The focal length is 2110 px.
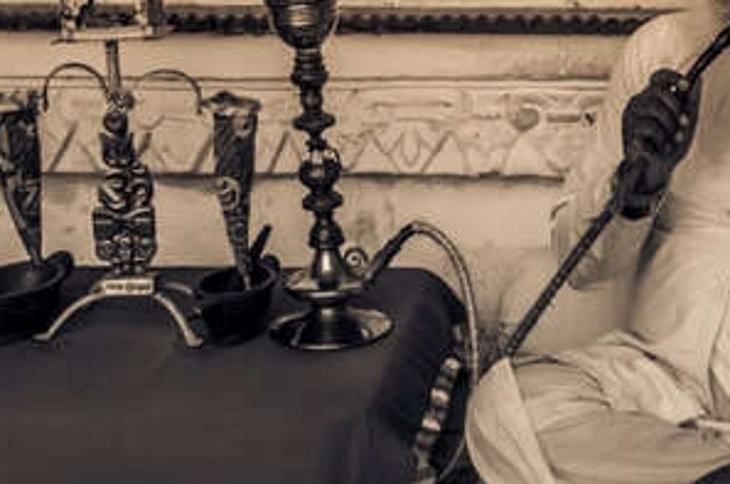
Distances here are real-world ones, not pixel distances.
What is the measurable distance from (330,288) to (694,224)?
769 millimetres

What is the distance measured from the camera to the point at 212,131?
485cm

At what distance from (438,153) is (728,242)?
2.99 feet

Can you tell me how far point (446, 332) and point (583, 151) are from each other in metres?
0.52

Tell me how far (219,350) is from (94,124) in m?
1.05

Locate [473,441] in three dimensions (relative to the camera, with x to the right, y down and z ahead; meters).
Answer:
(0.22, 0.40, 4.30)

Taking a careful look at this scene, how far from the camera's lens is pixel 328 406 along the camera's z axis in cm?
408

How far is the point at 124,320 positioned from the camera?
14.6 feet

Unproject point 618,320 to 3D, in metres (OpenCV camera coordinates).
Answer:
(0.58, 0.18, 4.84)

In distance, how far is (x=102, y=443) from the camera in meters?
4.13

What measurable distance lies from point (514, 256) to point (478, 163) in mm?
257

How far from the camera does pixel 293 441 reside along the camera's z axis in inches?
160

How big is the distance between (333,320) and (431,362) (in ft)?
0.99

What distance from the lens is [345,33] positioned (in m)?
4.95

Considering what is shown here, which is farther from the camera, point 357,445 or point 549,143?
point 549,143

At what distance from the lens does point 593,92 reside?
16.0 ft

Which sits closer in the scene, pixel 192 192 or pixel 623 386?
pixel 623 386

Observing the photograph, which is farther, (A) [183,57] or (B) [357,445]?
(A) [183,57]

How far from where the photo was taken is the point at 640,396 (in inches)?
168

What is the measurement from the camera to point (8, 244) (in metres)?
5.36

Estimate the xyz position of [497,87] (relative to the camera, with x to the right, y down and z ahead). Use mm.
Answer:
(311, -363, 4929)
